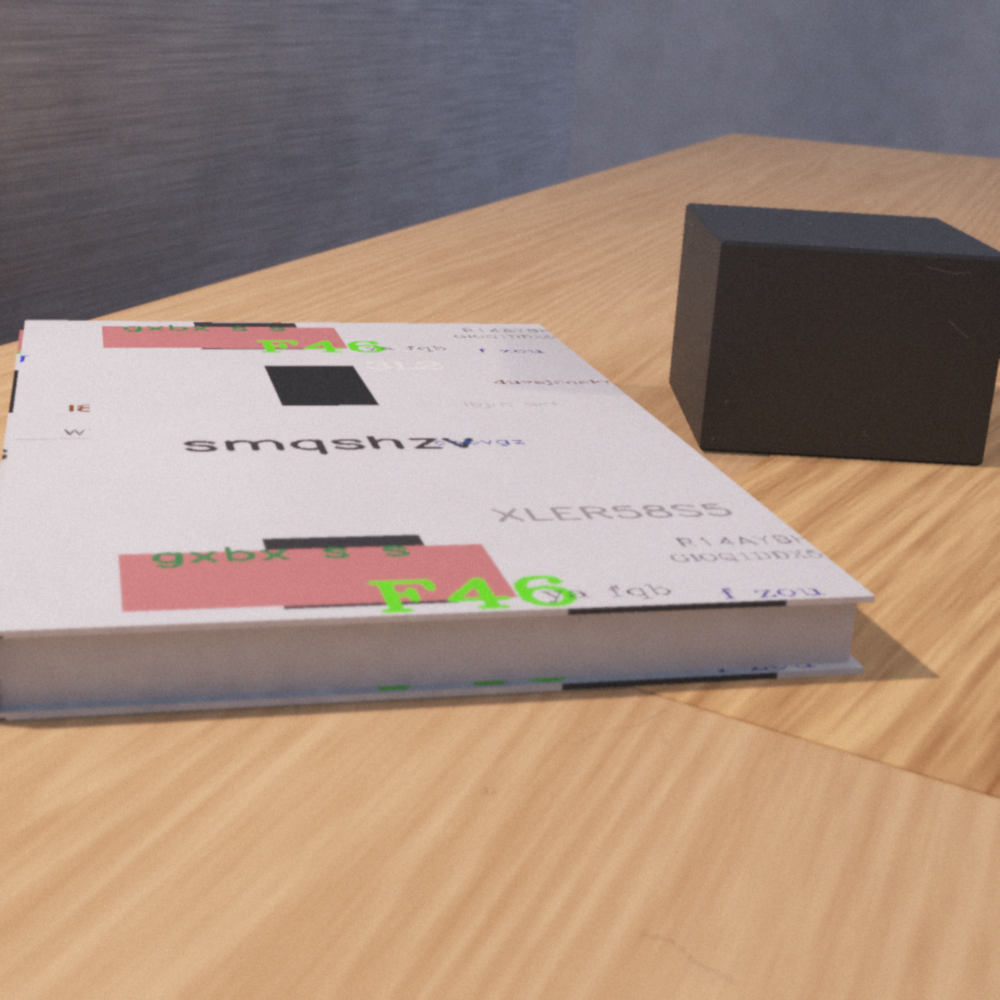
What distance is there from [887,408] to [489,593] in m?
0.14

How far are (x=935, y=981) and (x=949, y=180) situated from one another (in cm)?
78.4

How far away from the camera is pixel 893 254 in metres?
0.32

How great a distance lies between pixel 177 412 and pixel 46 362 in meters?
0.04

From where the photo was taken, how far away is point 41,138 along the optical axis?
57.6 cm

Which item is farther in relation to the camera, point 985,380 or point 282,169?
point 282,169

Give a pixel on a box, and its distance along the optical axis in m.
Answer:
(835, 335), 0.326 m

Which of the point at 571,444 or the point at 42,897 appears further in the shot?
the point at 571,444

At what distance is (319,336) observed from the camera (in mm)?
360

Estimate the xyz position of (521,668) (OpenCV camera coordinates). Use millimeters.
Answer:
(3, 23, 217)

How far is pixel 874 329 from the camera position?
12.81 inches

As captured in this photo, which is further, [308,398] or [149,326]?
[149,326]

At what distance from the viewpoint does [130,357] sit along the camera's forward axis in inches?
13.00

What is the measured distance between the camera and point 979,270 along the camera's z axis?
12.67 inches

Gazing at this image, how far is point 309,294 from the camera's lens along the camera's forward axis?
0.47m

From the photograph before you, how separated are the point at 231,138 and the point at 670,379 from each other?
0.38 metres

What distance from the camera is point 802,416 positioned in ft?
1.09

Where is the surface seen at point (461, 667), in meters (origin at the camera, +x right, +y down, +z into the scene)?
(-0.005, 0.023, 0.215)
